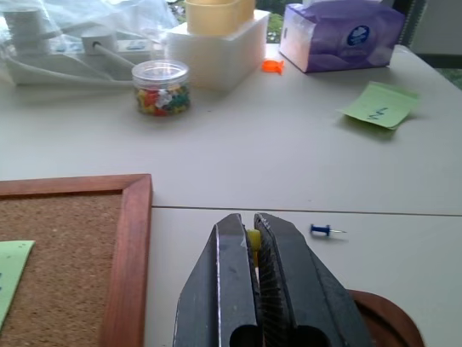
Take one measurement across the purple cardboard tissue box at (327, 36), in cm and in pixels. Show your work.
Actual size ≈ 15.4 cm
Edge pixels: (281, 36), (399, 36)
Apparent size = 399 - 281 = 118 px
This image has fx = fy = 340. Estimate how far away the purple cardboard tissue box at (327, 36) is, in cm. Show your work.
Depth = focal length · actual size / apparent size = 340 · 15.4 / 118 = 44.4 cm
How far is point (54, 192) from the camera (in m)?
0.237
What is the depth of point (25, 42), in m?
0.385
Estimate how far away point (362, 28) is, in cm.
42.0
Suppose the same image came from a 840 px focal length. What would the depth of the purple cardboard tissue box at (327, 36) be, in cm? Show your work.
Depth = focal length · actual size / apparent size = 840 · 15.4 / 118 = 109.6 cm
